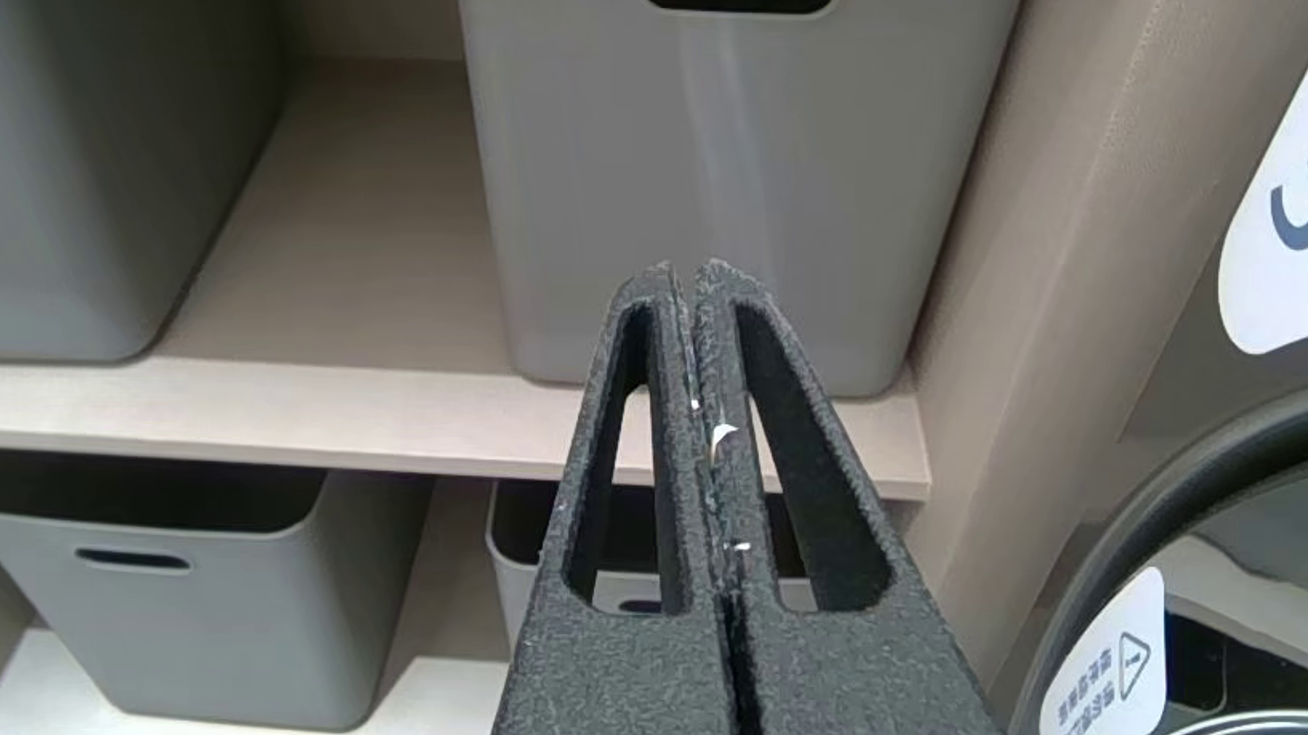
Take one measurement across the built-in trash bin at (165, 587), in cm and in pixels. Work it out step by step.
True size ~ 30.2 cm
Endpoints: (13, 577), (398, 604)
Size in pixels = sqrt((398 - 13)**2 + (604 - 577)**2) = 386 px
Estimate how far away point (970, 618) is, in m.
0.58
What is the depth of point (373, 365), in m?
0.63
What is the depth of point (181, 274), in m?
0.66
